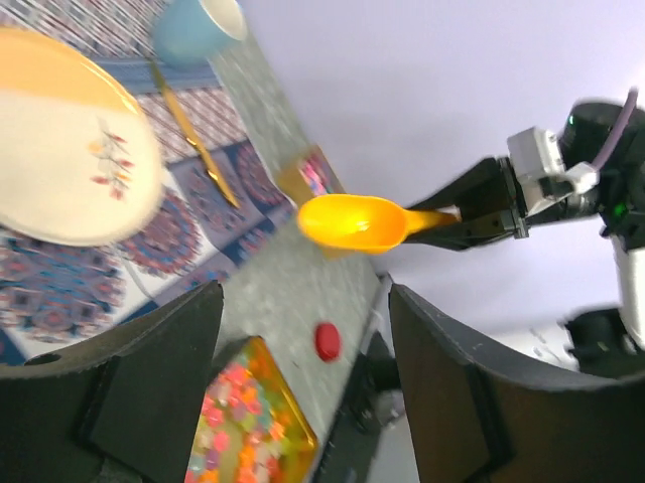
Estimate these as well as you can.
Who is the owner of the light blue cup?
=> The photo does not show who owns the light blue cup, so I cannot tell.
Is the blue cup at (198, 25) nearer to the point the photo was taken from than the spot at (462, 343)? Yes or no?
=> no
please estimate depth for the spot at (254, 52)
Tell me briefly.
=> About 73 cm from the camera.
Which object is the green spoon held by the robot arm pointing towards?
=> The spoon held by the robot arm is not green; it is yellow-orange.
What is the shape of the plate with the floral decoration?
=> Round or oval
